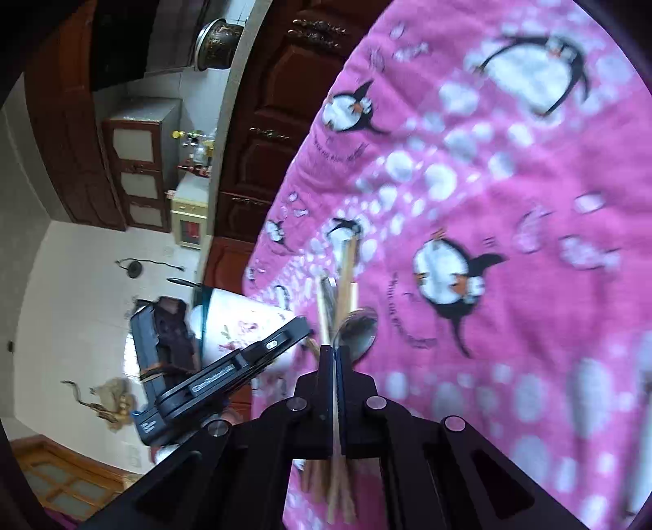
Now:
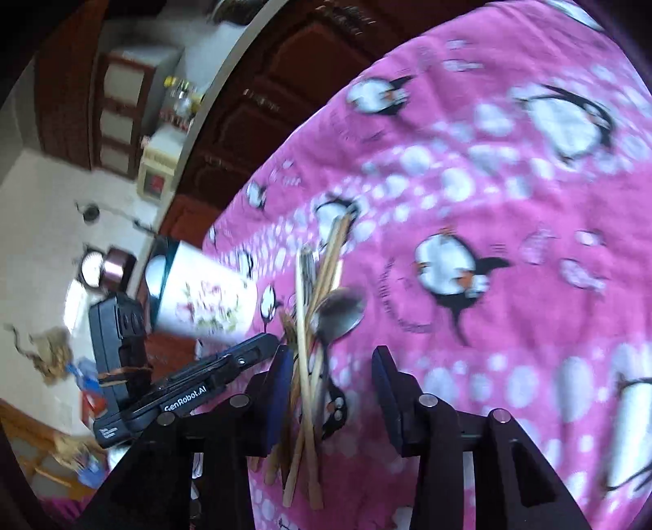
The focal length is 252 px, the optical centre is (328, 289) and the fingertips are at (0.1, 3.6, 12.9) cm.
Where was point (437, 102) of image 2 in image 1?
[402, 99]
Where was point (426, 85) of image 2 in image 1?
[386, 85]
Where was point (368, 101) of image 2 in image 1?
[341, 119]
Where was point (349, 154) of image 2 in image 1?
[341, 176]
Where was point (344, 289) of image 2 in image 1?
[359, 311]
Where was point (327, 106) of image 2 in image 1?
[310, 134]
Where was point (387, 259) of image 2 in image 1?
[391, 274]
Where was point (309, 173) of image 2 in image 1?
[313, 202]
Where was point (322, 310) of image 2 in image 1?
[341, 334]
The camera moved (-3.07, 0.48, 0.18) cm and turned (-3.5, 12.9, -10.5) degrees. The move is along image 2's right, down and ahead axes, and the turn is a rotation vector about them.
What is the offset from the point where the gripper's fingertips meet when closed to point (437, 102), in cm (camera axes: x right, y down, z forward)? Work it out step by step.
In image 1: (402, 99)
Lens distortion: too large to triangulate
Estimated depth: about 11.7 cm
Right of the camera: about 7.0 cm
Down from the camera: about -12.0 cm
From the fingertips = (right, down, depth) - fingertips = (7.0, -12.0, 11.7) - (0.1, 3.6, 12.9) = (6.9, -15.6, -1.2) cm
Would closing now pinch that exact spot? no
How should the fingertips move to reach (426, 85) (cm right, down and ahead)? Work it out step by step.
In image 1: (386, 85)
Lens distortion: too large to triangulate
Estimated depth: about 11.5 cm
Right of the camera: about 6.4 cm
Down from the camera: about -13.5 cm
From the fingertips = (right, down, depth) - fingertips = (6.4, -13.5, 11.5) - (0.1, 3.6, 12.9) = (6.3, -17.1, -1.4) cm
Would closing now pinch that exact spot? no
